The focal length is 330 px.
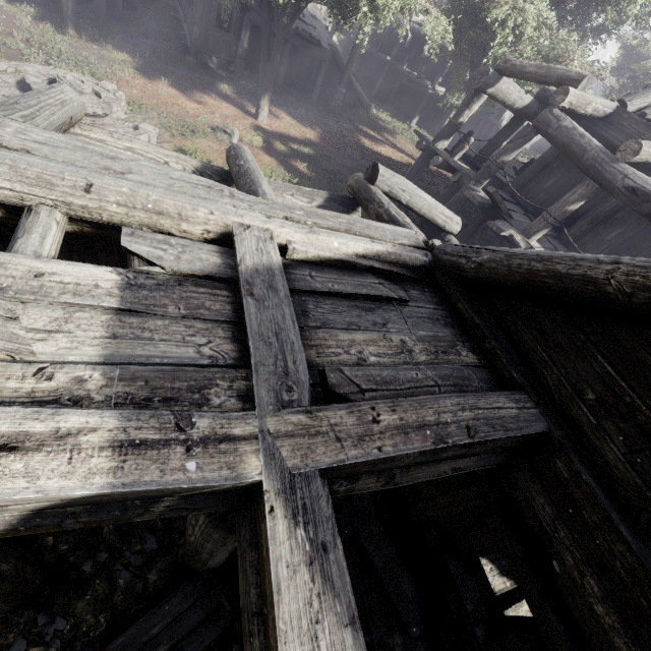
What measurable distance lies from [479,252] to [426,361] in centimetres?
142

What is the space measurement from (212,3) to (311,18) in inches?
221

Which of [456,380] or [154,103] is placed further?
[154,103]

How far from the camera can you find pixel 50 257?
2.30m

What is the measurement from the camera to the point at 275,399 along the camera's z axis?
2.01 m

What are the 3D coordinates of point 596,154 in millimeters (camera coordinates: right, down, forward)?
(5966, -3772, 7164)

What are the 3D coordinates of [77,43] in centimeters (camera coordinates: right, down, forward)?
(-967, -1102, 1271)

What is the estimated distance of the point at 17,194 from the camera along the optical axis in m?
2.37

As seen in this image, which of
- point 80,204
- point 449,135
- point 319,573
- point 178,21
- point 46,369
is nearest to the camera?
point 319,573

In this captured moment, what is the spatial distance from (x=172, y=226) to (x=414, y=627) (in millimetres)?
5080

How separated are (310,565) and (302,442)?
58cm

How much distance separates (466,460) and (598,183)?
25.7 feet

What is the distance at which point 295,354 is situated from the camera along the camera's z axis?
7.51ft

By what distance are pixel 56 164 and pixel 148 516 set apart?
8.48 ft

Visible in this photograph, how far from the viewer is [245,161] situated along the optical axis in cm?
441

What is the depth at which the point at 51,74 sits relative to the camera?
9070 millimetres

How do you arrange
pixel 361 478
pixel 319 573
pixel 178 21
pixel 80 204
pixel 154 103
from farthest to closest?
pixel 178 21 > pixel 154 103 > pixel 80 204 > pixel 361 478 > pixel 319 573

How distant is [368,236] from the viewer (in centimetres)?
383

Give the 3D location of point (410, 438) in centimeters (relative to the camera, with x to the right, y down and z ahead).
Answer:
(57, 76, 218)

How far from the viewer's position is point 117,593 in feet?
13.7

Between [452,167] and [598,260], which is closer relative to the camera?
[598,260]

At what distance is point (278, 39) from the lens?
12.2m

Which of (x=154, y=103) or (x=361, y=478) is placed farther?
(x=154, y=103)
